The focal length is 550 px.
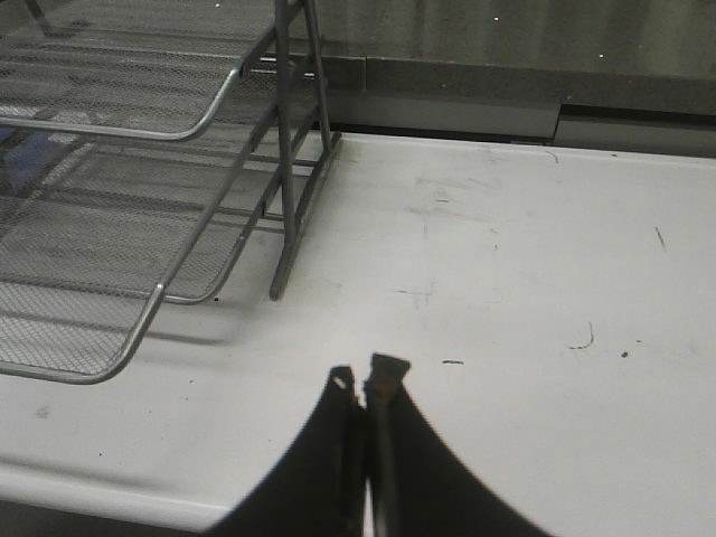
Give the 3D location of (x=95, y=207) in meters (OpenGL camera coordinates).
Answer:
(-0.253, 0.047, -0.542)

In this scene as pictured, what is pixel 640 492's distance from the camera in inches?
13.19

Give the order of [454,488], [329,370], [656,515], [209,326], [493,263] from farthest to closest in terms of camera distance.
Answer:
[493,263]
[209,326]
[329,370]
[656,515]
[454,488]

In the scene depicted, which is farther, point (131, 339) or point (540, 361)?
point (540, 361)

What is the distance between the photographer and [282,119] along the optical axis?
435mm

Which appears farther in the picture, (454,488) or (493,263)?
(493,263)

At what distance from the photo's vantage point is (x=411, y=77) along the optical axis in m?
0.615

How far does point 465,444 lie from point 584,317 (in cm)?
16.0

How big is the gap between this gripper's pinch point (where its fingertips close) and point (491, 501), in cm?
5.1

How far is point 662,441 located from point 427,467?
0.355 m

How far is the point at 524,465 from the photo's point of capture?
34.8 cm

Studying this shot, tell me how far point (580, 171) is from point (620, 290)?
0.188m

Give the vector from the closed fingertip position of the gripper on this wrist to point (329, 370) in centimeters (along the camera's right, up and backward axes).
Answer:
(-2.1, -5.1, -28.2)

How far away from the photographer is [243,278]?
480mm

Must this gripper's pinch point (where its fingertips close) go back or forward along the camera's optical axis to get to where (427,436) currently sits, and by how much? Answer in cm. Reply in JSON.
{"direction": "back", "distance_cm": 3.3}

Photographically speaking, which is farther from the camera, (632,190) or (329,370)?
(632,190)

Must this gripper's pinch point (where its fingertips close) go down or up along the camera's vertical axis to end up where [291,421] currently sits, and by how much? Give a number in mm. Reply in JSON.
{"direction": "down", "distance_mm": 80}

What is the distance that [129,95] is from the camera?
0.397 metres

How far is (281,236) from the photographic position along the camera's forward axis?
0.523 meters

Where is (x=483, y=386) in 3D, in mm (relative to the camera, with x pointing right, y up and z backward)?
(92, -93, -393)

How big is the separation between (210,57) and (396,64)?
0.246 m

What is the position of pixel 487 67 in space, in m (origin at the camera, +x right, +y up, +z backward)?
(0.142, 0.202, -0.595)

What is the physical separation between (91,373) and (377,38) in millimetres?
510

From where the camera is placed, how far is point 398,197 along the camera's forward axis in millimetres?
575

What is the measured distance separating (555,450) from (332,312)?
191 millimetres

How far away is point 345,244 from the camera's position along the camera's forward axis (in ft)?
1.694

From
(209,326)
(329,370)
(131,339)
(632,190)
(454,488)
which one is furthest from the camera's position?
(632,190)
